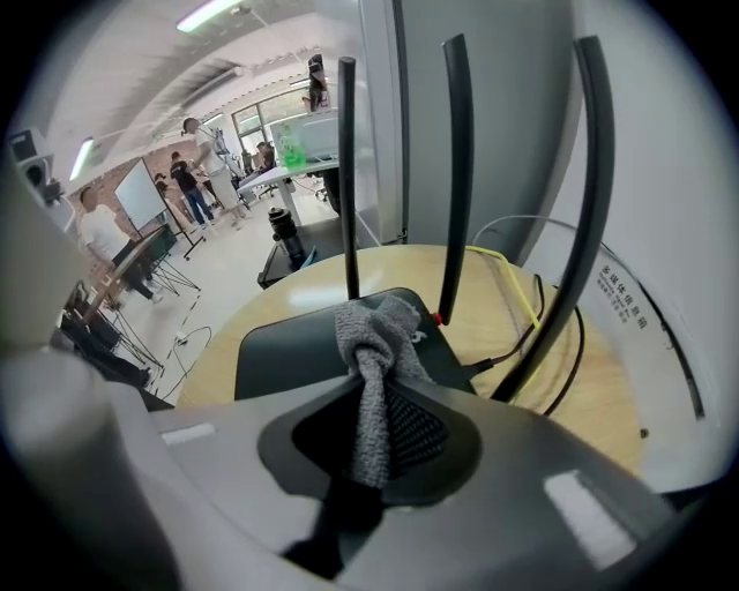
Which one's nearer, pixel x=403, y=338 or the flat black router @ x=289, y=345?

pixel x=403, y=338

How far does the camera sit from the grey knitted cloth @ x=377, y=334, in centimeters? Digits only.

11.0

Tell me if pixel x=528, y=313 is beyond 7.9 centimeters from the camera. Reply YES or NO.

YES

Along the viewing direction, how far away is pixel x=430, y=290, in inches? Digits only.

8.4

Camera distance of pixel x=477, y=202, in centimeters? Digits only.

33.7

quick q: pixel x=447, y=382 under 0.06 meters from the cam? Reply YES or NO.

NO

